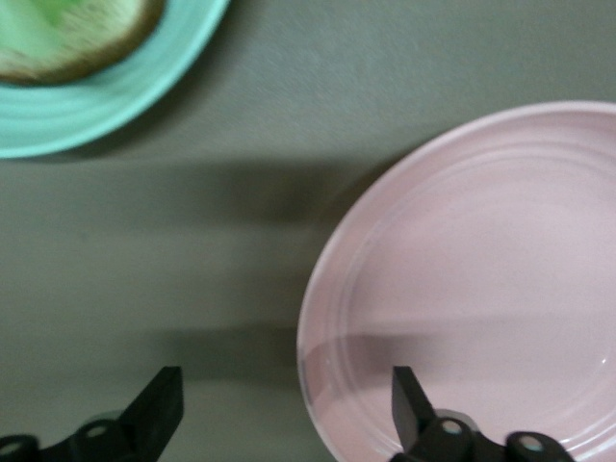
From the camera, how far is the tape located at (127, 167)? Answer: not in frame
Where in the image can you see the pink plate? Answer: (480, 290)
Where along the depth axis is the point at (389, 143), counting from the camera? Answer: 15.7 centimetres
